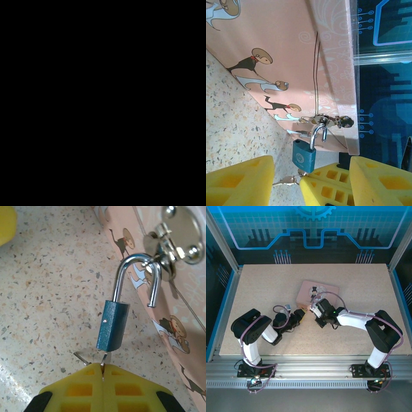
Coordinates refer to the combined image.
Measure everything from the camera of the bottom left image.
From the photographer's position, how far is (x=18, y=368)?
117 mm

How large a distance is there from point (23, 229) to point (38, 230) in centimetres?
1.2

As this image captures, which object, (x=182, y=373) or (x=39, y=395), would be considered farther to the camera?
(x=182, y=373)

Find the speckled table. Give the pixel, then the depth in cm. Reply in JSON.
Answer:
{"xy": [27, 300], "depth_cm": 12.2}

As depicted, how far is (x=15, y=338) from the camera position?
4.66 inches

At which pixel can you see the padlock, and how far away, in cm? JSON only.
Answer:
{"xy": [112, 326], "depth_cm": 8.0}

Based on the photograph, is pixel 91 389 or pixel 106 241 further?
pixel 106 241

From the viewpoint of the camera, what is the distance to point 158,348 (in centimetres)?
12.8

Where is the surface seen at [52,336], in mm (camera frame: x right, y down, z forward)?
(-37, 20, 121)

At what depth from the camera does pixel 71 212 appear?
0.131 meters

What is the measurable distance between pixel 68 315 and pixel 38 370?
0.145 ft

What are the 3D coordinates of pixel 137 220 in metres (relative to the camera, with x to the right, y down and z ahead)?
(0.016, -0.040, 0.077)

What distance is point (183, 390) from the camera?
0.127m

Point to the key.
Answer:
[104,357]

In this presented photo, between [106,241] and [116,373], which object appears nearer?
[116,373]

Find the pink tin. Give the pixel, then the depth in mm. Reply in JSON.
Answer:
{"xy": [203, 334], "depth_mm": 70}

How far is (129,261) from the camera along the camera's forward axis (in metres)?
0.076

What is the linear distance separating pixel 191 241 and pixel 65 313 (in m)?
0.094

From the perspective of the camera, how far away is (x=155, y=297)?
0.073 meters

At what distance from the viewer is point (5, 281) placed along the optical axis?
12.1 centimetres

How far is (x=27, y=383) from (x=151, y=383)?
0.293 ft
